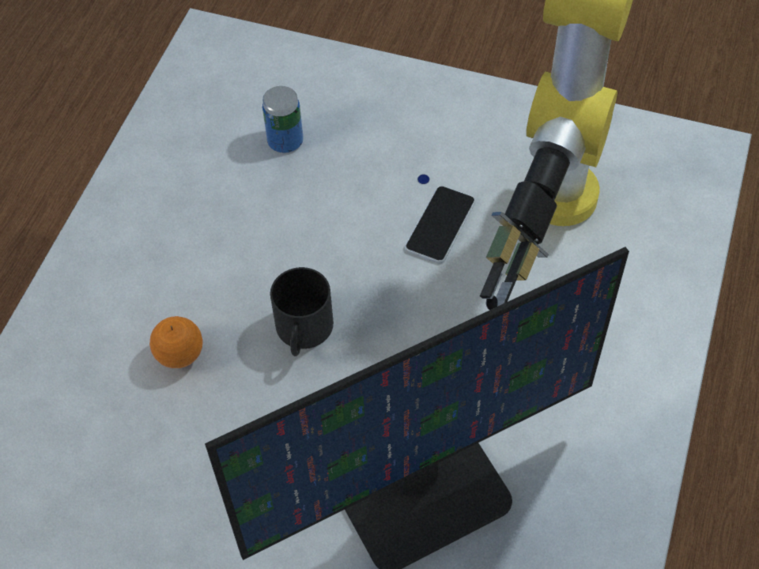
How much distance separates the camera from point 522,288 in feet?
6.228

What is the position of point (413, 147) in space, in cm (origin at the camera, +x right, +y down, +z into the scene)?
(5.8, -23.9, 206.3)

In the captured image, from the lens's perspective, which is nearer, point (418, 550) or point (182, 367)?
point (418, 550)

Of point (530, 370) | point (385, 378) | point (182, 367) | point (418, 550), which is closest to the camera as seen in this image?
point (385, 378)

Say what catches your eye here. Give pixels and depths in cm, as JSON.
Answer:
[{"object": "jar", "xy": [282, 119], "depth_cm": 198.3}, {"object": "mug", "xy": [302, 300], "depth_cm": 188.8}]

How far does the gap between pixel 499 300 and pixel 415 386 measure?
19.4 cm

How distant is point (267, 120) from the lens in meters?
1.998

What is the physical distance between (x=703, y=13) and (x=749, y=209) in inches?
26.84

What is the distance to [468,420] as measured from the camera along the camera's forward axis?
157.0 cm

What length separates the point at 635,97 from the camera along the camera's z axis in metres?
3.135

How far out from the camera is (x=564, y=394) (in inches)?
65.66

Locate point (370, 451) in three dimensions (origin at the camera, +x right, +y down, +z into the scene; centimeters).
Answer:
(-1.1, 21.1, 149.4)

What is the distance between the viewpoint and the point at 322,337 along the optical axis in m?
1.837

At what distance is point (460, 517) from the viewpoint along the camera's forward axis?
1.677 meters

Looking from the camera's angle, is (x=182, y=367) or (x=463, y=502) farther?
(x=182, y=367)

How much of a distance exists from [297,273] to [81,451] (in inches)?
16.43

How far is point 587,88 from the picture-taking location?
1.571 meters

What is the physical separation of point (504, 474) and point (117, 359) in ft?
2.038
